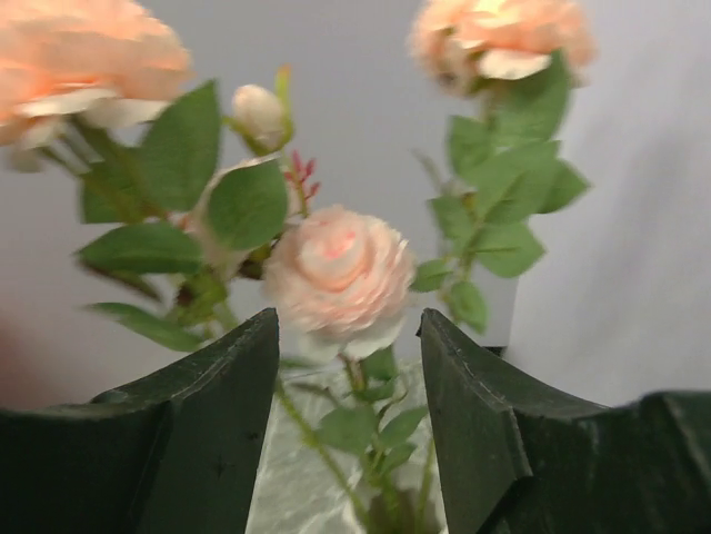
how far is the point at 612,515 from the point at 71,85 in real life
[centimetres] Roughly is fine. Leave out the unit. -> 15
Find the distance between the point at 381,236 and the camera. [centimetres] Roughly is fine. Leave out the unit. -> 21
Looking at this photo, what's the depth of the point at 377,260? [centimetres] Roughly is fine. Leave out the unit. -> 20
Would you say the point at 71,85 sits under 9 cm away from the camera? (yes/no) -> no
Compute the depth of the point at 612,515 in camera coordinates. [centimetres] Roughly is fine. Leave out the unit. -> 4
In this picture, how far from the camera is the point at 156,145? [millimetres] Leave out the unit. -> 136
